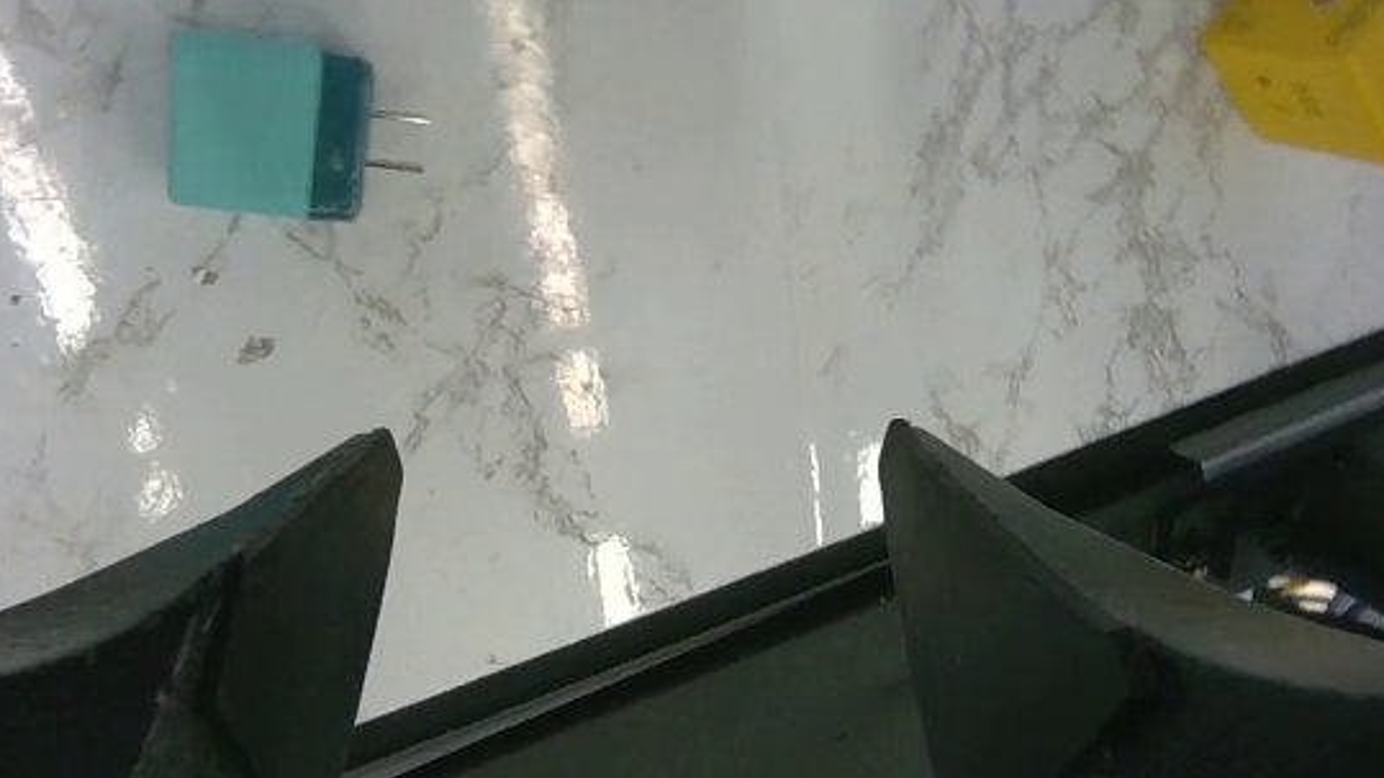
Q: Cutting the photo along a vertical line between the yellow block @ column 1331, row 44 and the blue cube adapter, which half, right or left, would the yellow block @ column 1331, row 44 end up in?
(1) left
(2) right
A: (2)
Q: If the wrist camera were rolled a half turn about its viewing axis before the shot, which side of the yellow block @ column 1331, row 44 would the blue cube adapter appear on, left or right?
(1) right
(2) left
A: (1)
